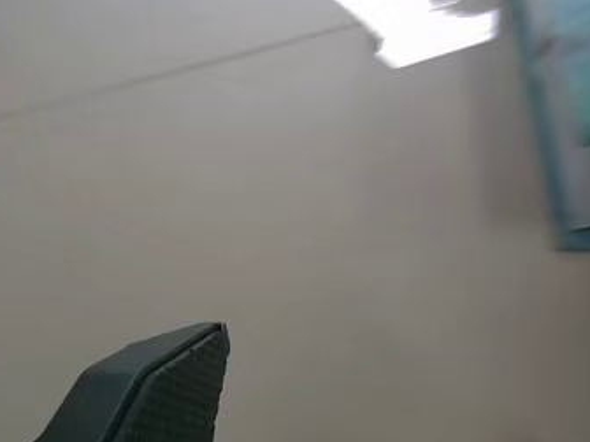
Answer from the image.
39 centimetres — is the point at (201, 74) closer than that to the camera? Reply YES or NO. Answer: YES
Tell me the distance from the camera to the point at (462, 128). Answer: 21.7 centimetres
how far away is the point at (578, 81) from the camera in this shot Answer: 17.4 centimetres
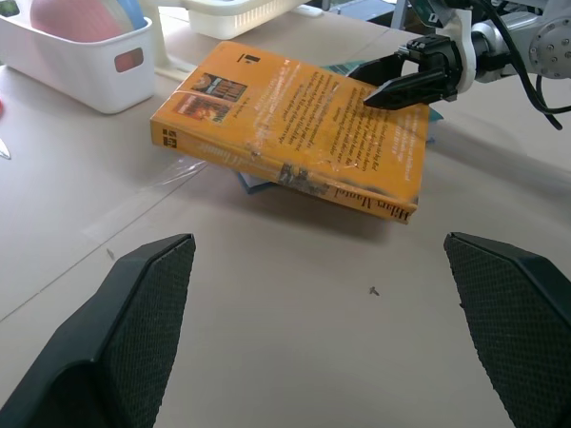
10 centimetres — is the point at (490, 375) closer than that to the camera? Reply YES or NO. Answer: YES
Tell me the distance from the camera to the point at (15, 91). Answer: 45.1 centimetres
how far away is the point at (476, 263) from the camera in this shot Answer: 8.8 centimetres
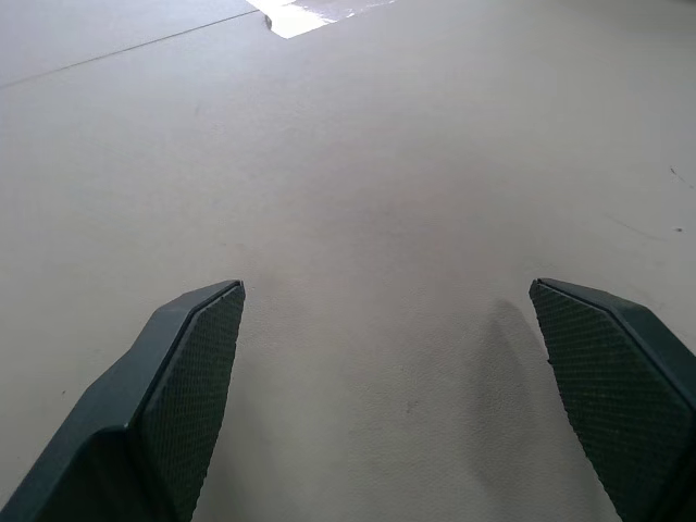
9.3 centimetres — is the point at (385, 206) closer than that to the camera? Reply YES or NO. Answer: NO
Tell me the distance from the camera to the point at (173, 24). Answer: 22.4 centimetres
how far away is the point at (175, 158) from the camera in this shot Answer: 16.1 centimetres
